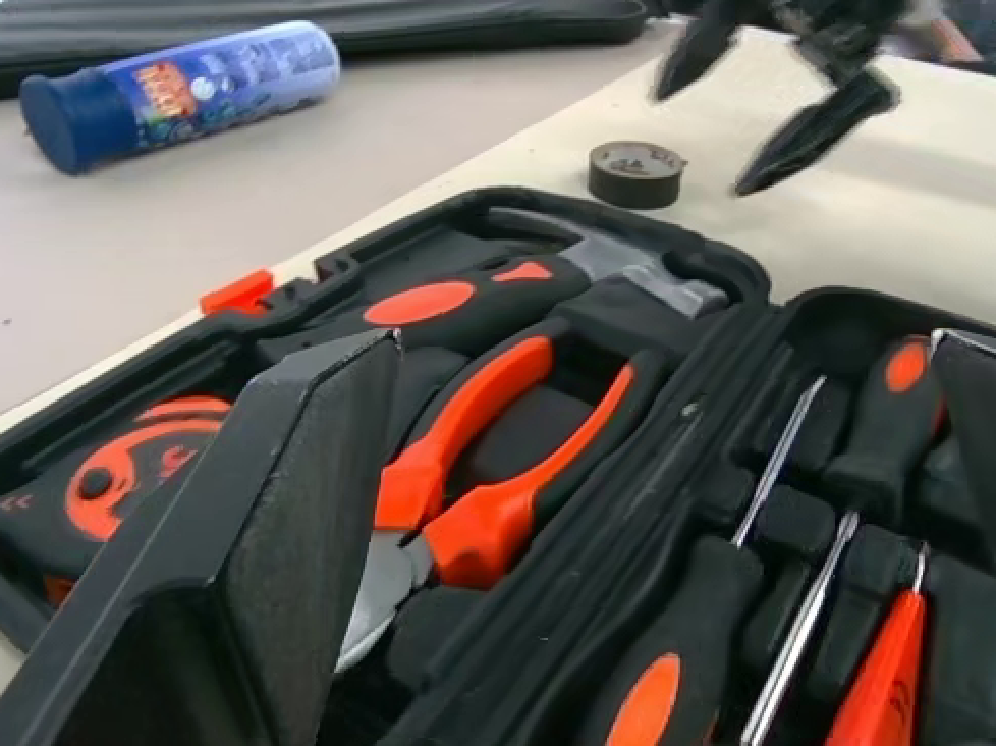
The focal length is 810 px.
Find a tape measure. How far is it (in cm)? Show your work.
Pixel: (634, 172)
Opposite edges: (589, 175), (681, 175)
Apparent span = 681 - 589 = 92 px
Actual span ≈ 4.8 cm
Depth = focal length · actual span / apparent span = 810 · 4.8 / 92 = 42.3 cm
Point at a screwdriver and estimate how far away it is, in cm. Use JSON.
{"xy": [656, 710], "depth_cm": 15.8}
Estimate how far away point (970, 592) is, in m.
0.193
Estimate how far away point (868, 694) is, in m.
0.165
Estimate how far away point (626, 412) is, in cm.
23.0
